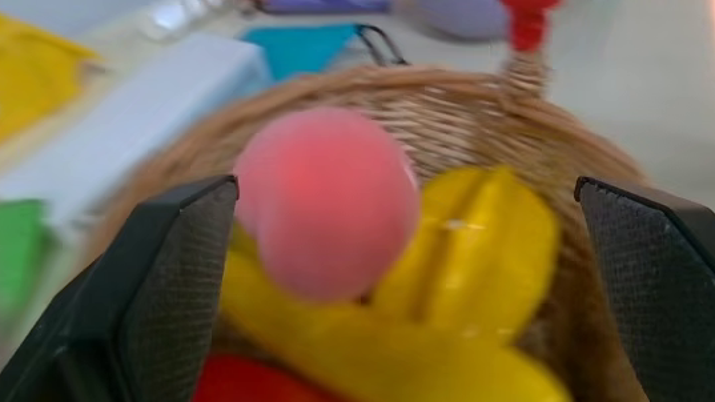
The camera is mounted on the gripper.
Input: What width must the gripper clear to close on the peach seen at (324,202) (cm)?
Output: 6 centimetres or so.
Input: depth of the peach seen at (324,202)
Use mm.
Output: I'd say 171 millimetres.
